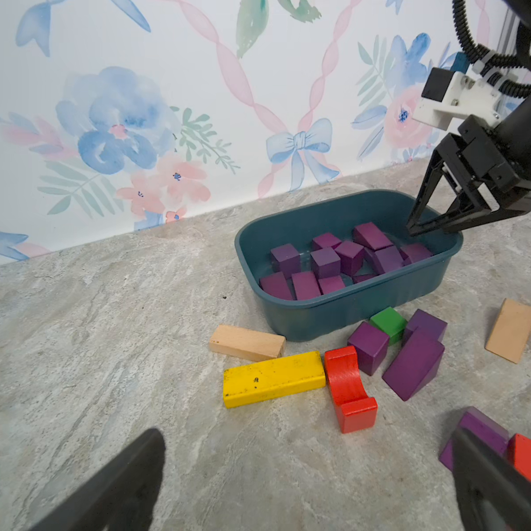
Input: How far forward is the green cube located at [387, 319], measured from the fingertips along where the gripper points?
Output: roughly 190 mm
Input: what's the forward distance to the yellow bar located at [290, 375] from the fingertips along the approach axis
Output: roughly 134 mm
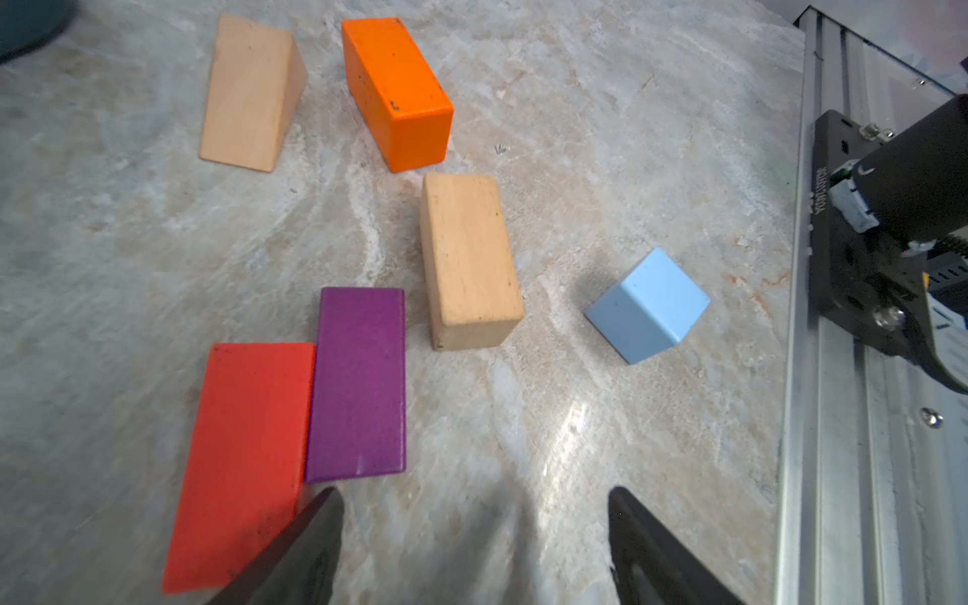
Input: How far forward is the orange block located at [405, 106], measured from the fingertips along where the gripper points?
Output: roughly 97 mm
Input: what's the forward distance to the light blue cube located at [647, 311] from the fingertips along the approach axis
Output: roughly 53 mm
